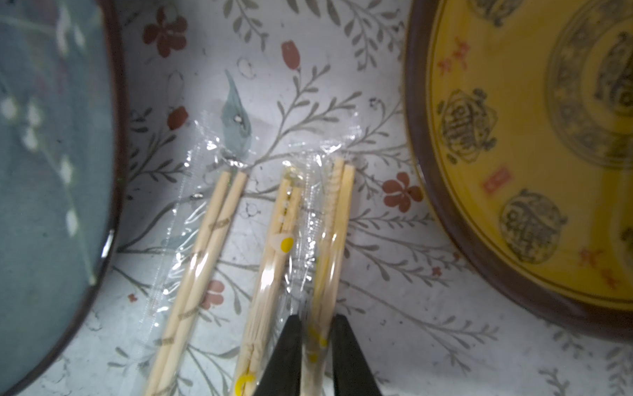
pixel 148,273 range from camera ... 0.101 m
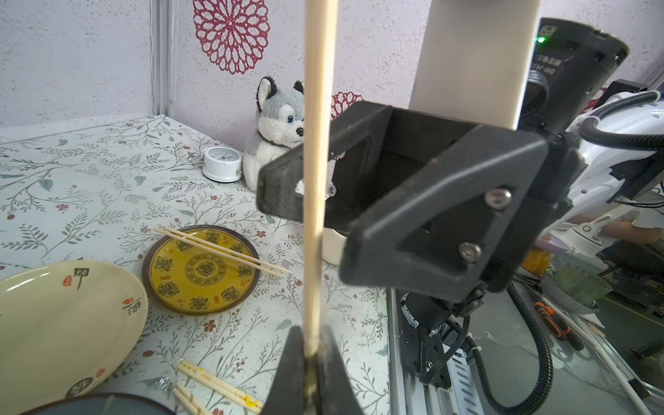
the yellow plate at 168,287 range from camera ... 0.302 m
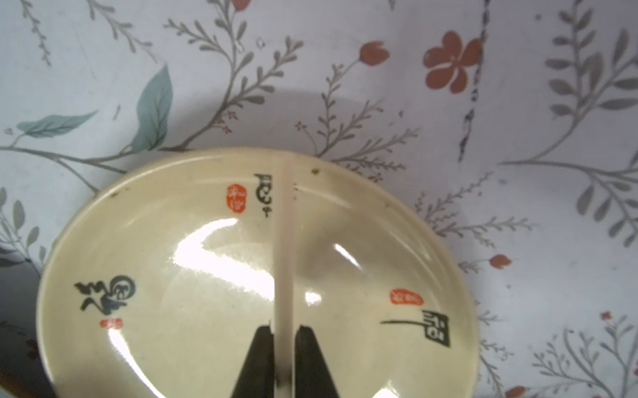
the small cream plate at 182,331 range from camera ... 0.121 m
